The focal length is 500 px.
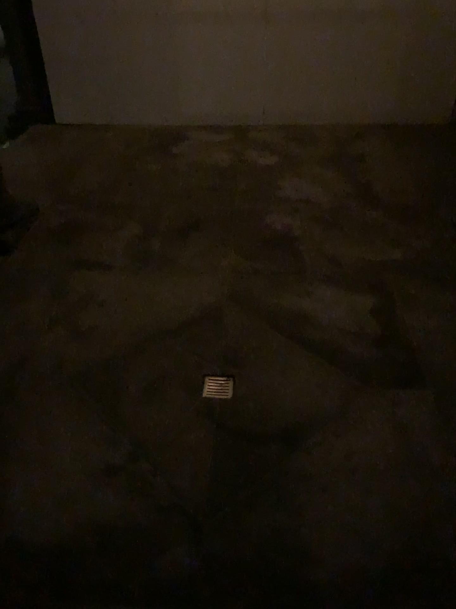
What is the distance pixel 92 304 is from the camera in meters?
2.93

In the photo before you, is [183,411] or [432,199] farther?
[432,199]

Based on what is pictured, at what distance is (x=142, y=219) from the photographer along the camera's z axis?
3842mm

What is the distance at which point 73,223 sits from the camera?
12.4 ft

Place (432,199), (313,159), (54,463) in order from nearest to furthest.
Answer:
1. (54,463)
2. (432,199)
3. (313,159)

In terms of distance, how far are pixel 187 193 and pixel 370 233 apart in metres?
1.56

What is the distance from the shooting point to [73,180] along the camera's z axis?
4477 mm

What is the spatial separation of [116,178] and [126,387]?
2666 millimetres

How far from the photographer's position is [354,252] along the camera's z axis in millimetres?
3385

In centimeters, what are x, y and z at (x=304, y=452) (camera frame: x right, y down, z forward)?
(32, 63, 206)

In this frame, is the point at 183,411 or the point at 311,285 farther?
the point at 311,285

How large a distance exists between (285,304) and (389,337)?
2.00ft

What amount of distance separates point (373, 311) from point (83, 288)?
1724 mm

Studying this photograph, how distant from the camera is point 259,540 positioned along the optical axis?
5.74ft

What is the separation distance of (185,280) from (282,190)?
155 centimetres

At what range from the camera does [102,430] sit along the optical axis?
2158mm

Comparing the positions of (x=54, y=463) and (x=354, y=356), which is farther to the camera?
(x=354, y=356)

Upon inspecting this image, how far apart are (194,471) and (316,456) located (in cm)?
49

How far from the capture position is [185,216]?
3869 mm

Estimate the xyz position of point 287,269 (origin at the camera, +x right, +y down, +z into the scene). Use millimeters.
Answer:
(389, -187, 3230)

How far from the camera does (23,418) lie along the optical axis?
222cm

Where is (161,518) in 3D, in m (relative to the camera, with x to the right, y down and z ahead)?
(-0.24, 0.80, 1.82)

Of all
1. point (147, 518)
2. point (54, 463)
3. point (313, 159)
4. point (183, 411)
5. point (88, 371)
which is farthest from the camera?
point (313, 159)
